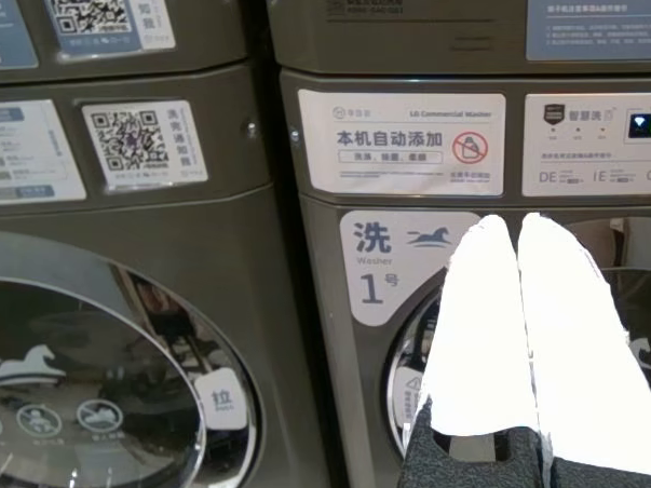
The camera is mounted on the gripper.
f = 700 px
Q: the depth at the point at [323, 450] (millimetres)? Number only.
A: 968
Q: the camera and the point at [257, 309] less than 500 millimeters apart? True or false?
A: False.
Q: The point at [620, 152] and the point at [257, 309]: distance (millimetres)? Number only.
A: 429
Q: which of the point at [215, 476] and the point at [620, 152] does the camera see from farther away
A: point at [215, 476]
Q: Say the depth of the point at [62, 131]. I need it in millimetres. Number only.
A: 696
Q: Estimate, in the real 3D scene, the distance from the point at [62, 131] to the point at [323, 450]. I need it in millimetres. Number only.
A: 525
